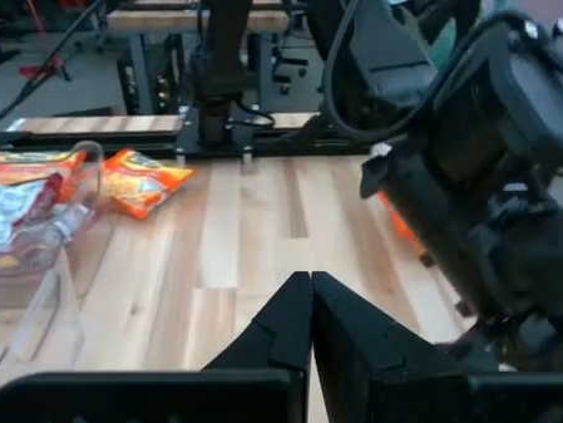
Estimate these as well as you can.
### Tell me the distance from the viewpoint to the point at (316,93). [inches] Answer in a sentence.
The point at (316,93) lies at roughly 126.5 in from the camera.

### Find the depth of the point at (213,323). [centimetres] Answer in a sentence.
The camera sees the point at (213,323) at a depth of 39.8 cm.

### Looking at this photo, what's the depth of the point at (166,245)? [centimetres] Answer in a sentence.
The distance from the camera to the point at (166,245) is 49.5 cm.

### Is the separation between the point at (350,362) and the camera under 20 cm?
Yes.

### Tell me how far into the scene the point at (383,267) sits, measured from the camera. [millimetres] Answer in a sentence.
The point at (383,267) appears at a camera distance of 474 mm.

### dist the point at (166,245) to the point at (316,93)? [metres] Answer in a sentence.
The Euclidean distance from the point at (166,245) to the point at (316,93) measures 2.913 m.

